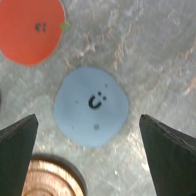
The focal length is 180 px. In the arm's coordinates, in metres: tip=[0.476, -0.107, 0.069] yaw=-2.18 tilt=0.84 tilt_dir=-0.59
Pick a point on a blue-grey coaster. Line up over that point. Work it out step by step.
Blue-grey coaster: pixel (91, 105)
Spot straight below the gripper: (89, 110)
Error right in the picture ≈ 0.003 m
Error up in the picture ≈ 0.005 m
Picture right, in the arm's axes = (cos(yaw), sin(yaw)) = (cos(-2.18), sin(-2.18)) = (-0.572, -0.820)
Picture up, in the arm's axes = (-sin(yaw), cos(yaw)) = (0.820, -0.572)
Move = error right × picture right + error up × picture up = 0.003 × (-0.572, -0.820) + 0.005 × (0.820, -0.572) = (0.002, -0.005) m
New position = tip + move = (0.476, -0.107) + (0.002, -0.005) = (0.478, -0.112) m
Length of the move = √(0.002² + (-0.005)²) = 0.005 m
Already lined up (within 0.02 m)? 0.005 < 0.02, so yes
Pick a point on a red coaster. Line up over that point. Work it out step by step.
Red coaster: pixel (28, 27)
Spot straight below the gripper: (89, 110)
Error right in the picture ≈ -0.066 m
Error up in the picture ≈ 0.091 m
Picture right, in the arm's axes = (cos(yaw), sin(yaw)) = (cos(-2.18), sin(-2.18)) = (-0.572, -0.820)
Picture up, in the arm's axes = (-sin(yaw), cos(yaw)) = (0.820, -0.572)
Move = error right × picture right + error up × picture up = -0.066 × (-0.572, -0.820) + 0.091 × (0.820, -0.572) = (0.112, 0.002) m
New position = tip + move = (0.476, -0.107) + (0.112, 0.002) = (0.588, -0.105) m
Length of the move = √(0.112² + 0.002²) = 0.112 m
Already lined up (within 0.02 m)? 0.112 ≥ 0.02, so no
